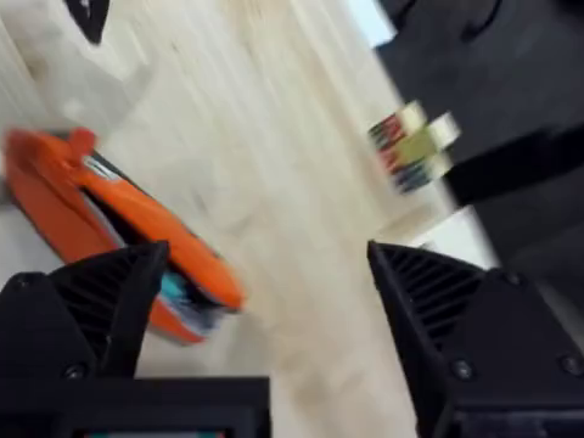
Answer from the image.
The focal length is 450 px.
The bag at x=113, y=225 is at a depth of 321 mm.
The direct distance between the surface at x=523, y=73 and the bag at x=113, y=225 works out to 2551 mm.
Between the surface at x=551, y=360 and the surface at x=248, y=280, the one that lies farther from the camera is the surface at x=248, y=280.
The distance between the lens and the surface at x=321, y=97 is 551 mm.
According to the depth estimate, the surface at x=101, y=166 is 354 mm from the camera.
